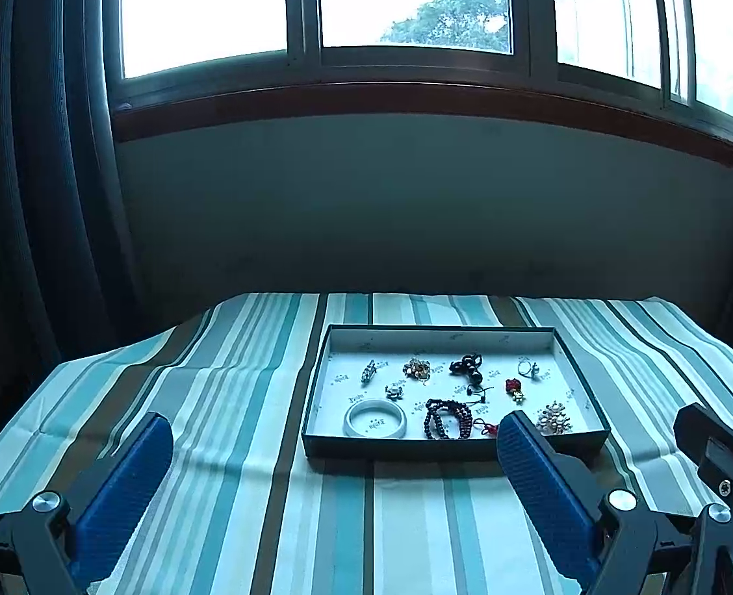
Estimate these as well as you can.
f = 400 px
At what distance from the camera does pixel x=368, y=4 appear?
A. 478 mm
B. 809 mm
B
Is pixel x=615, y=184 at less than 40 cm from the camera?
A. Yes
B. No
B
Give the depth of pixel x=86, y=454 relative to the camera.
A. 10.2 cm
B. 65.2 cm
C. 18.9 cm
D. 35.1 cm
D
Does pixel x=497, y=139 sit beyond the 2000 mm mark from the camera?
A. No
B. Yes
A
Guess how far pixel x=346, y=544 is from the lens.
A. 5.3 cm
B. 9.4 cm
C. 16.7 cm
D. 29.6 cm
D
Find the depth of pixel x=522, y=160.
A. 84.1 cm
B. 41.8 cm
A
